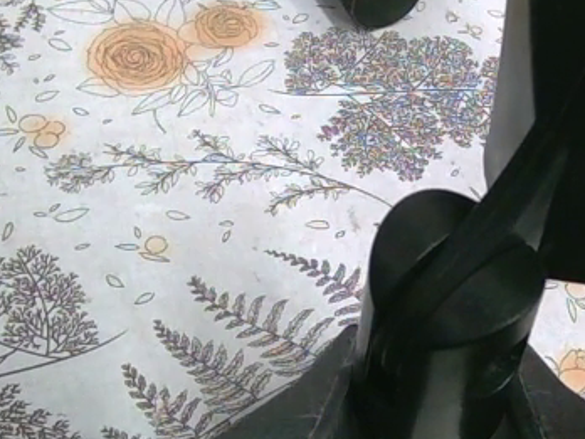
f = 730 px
* **lens-to-spot at pixel <170, 300> distance:** 10.4 inches
* **camera distance the spot at pixel <185, 98> minus the spot at pixel <353, 401>:** 8.1 inches
* **depth to the spot at pixel <283, 15>:** 13.5 inches
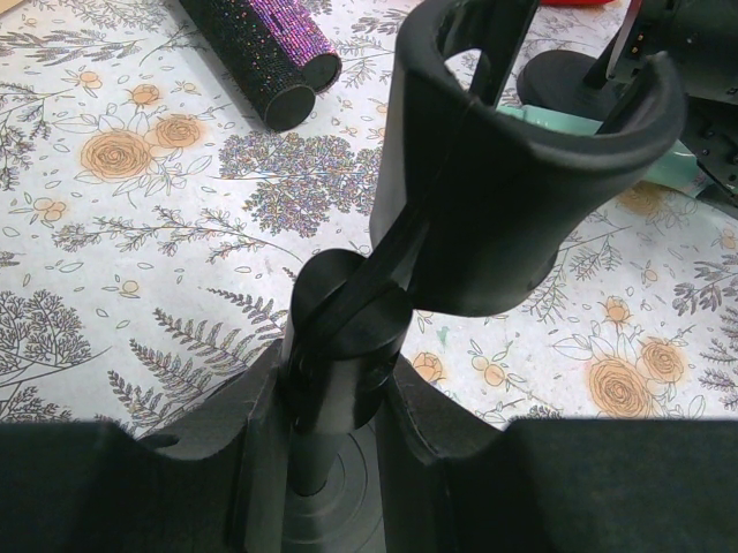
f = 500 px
* **lens-to-spot at pixel <432, 176> distance:** 2.8 inches
* **camera distance the spot at pixel <728, 144> minus the spot at pixel <650, 81>:** 8.4 inches
* **depth to the spot at pixel <511, 393>:** 10.7 inches
